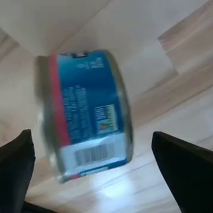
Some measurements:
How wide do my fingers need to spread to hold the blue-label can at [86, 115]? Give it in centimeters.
4.3cm.
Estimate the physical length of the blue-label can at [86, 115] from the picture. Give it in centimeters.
6.5cm.
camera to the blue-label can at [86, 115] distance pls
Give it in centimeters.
9.0cm.
